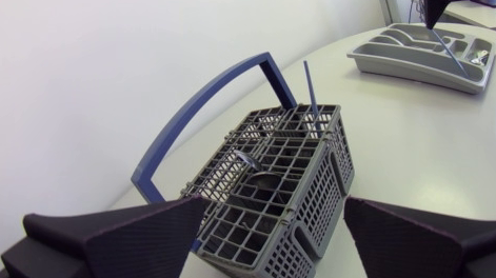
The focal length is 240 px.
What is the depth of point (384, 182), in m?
0.310
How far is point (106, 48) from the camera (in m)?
0.483
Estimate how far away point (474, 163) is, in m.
0.254
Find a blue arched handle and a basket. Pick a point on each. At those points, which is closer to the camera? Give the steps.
Blue arched handle: at (261, 59), depth ≈ 26.0 cm
Basket: at (269, 225), depth ≈ 19.4 cm
Comparison: 19.4 < 26.0
Closer: basket
